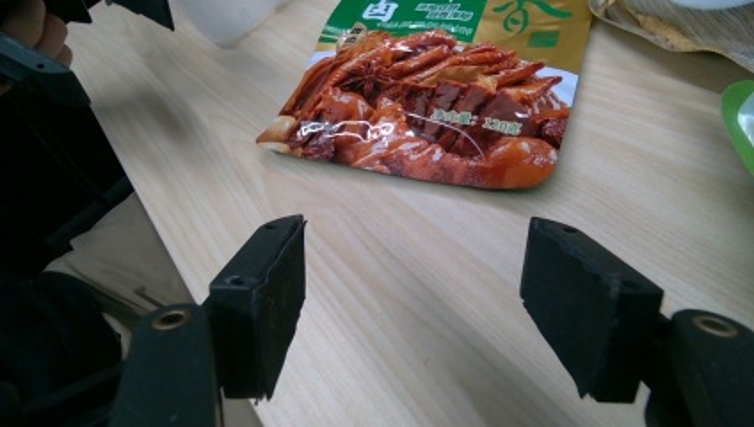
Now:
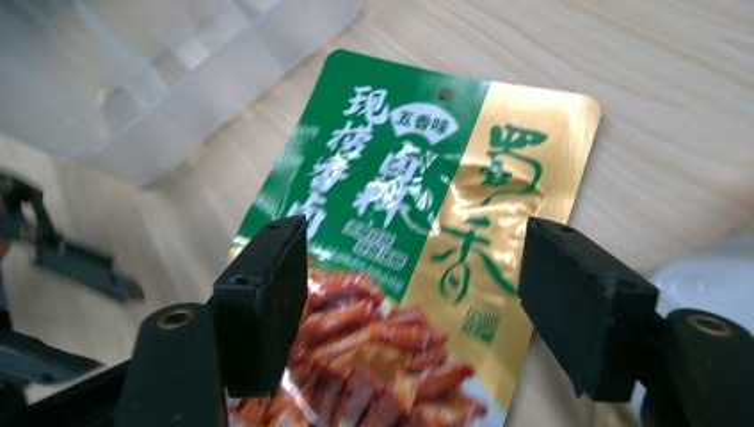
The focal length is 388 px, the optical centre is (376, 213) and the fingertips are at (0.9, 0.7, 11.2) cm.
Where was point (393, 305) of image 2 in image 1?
[466, 43]
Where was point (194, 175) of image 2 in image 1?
[271, 30]
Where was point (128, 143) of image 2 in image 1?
out of view
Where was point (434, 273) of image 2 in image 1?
[498, 18]
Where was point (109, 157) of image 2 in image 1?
out of view
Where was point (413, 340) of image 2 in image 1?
[487, 58]
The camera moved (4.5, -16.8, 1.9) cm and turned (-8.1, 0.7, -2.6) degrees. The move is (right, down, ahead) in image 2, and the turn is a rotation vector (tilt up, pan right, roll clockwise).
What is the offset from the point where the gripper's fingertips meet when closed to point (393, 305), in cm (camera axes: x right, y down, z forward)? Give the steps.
Same point in image 1: (466, 43)
Lens distortion: small
Corrected for the turn = (466, 43) rotated by (8.1, -0.7, 2.6) degrees = (477, -22)
Parallax in y = -22 - 305 = -327 px
Pixels from centre = -22 - 213 = -235 px
Depth = (focal length * move down - pixels from centre * move ahead) / parallax = (388 * (-16.8) - (-235) * 1.9) / (-327) = (-6518.4 - (-446.5)) / (-327) = -6071.9 / (-327) = 18.6 cm
Right of the camera = (x - centre x) * depth / focal length = (393 - 376) * 18.6 / 388 = 0.8 cm
Down from the camera = (y - centre y) * depth / focal length = (305 - 213) * 18.6 / 388 = 4.4 cm
Offset = (right, down, depth) - fingertips = (0.8, 4.4, 18.6) - (0.9, 0.7, 11.2) = (-0.1, 3.7, 7.4) cm
Would closing now pinch that exact spot? no
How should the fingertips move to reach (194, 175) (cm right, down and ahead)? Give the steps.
Same point in image 1: (271, 30)
Lens distortion: small
Corrected for the turn = (271, 30) rotated by (8.1, -0.7, 2.6) degrees = (267, -48)
Parallax in y = -48 - 175 = -223 px
Pixels from centre = -48 - 213 = -261 px
Depth = (focal length * move down - pixels from centre * move ahead) / parallax = (388 * (-16.8) - (-261) * 1.9) / (-223) = (-6518.4 - (-495.9)) / (-223) = -6022.5 / (-223) = 27.0 cm
Right of the camera = (x - centre x) * depth / focal length = (194 - 376) * 27.0 / 388 = -12.7 cm
Down from the camera = (y - centre y) * depth / focal length = (175 - 213) * 27.0 / 388 = -2.6 cm
Offset = (right, down, depth) - fingertips = (-12.7, -2.6, 27.0) - (0.9, 0.7, 11.2) = (-13.6, -3.3, 15.8) cm
Would closing now pinch that exact spot? no
